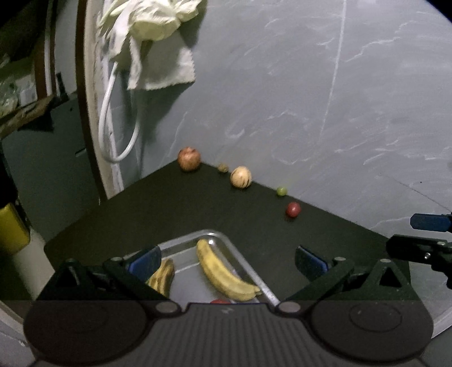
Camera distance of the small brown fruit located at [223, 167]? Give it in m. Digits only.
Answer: 0.548
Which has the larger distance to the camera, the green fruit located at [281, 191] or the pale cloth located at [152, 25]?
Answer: green fruit
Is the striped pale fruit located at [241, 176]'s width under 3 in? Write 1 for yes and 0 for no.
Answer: 1
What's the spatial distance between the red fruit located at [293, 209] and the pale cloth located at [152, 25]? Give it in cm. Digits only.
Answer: 49.6
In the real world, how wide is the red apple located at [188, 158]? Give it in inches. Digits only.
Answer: 2.4
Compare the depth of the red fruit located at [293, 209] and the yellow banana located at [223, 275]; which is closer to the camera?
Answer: yellow banana
